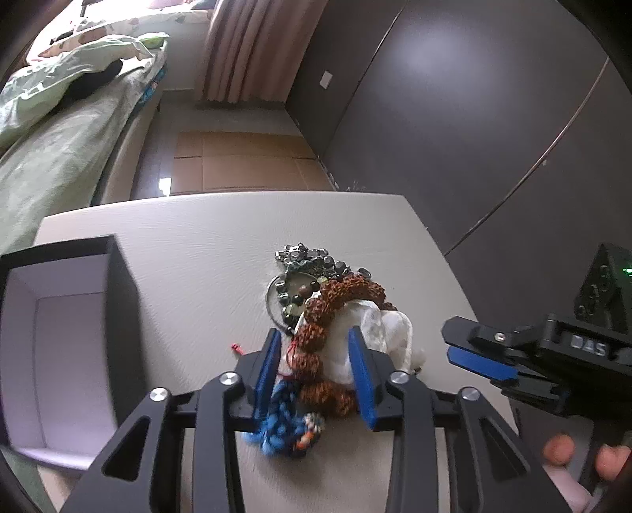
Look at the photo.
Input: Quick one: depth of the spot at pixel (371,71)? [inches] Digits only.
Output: 27.7
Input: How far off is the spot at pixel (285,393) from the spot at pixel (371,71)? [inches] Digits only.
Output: 41.9
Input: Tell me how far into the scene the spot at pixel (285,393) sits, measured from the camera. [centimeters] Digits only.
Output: 13.2
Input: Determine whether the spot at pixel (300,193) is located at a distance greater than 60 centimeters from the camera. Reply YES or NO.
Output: NO
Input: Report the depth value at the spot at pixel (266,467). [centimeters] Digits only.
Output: 10.8
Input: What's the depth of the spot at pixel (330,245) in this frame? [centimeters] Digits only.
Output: 22.1
